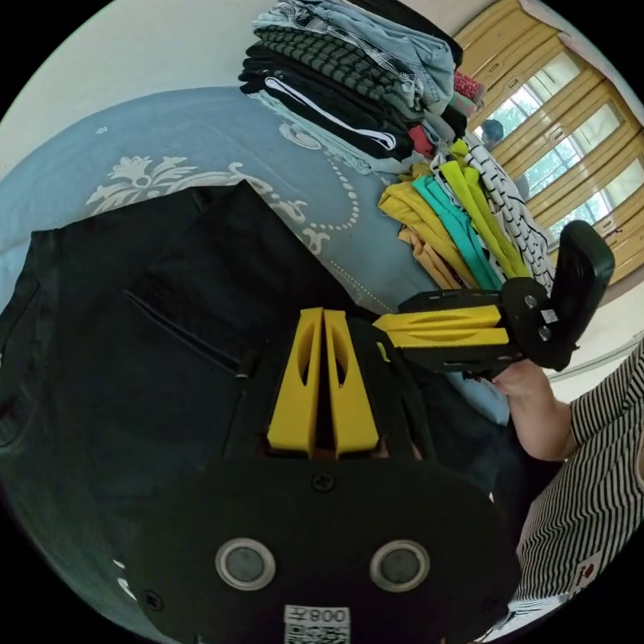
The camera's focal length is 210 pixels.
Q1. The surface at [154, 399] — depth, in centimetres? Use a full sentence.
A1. The surface at [154, 399] appears at a camera distance of 13 centimetres.

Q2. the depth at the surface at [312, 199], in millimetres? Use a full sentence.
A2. In camera coordinates, the surface at [312, 199] has a depth of 307 millimetres.

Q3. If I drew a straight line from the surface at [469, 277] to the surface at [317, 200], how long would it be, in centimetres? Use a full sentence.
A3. The surface at [469, 277] and the surface at [317, 200] are 30 centimetres apart.

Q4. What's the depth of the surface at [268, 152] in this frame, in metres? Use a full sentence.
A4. Relative to the camera, the surface at [268, 152] sits at a depth of 0.31 metres.

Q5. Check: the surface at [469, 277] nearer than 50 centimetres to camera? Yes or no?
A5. Yes

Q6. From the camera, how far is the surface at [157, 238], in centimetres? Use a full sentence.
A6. In camera coordinates, the surface at [157, 238] has a depth of 17 centimetres.

